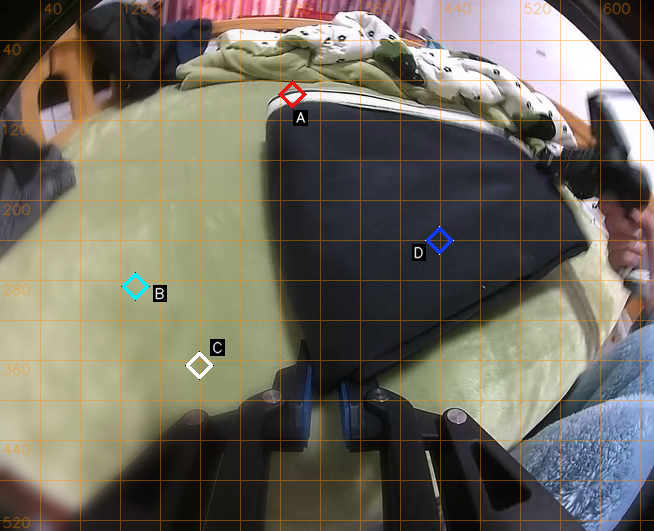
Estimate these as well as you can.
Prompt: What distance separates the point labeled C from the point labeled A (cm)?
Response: 26.2 centimeters

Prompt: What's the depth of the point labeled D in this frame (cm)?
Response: 13.3 centimeters

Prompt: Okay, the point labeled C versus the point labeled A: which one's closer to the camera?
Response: The point labeled C

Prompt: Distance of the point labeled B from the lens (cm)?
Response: 13.5 centimeters

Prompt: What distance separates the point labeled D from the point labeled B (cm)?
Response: 19.5 centimeters

